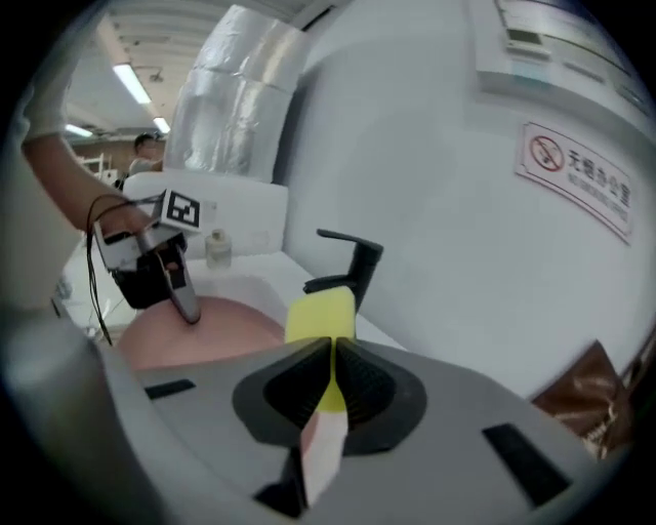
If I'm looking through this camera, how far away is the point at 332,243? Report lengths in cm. 41 centimeters
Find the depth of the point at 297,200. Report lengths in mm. 498 millimeters
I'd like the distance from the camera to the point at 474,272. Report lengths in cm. 20 centimeters
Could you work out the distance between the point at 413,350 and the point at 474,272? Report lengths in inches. 7 inches
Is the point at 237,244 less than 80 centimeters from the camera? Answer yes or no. yes
